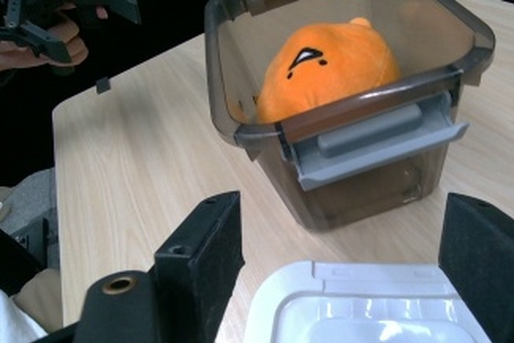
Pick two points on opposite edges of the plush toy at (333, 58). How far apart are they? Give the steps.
Physical size ≈ 10.3 cm
Opposite edges: (264, 83), (385, 41)
Apparent size = √((385 − 264)² + (83 − 41)²) = 128 px
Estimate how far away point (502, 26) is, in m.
0.413
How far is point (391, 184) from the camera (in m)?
0.249
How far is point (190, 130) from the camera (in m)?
0.420
